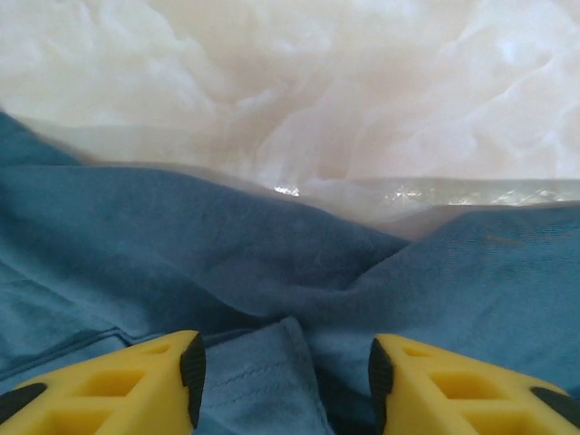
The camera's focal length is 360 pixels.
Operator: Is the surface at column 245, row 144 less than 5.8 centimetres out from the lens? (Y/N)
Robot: N
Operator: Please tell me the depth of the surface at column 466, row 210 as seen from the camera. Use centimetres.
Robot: 12.8
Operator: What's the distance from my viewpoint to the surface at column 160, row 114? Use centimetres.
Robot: 13.5
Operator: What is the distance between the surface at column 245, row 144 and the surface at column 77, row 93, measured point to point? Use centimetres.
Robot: 6.9
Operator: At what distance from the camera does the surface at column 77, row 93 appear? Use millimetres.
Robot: 137
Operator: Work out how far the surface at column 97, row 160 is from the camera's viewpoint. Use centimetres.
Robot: 14.1
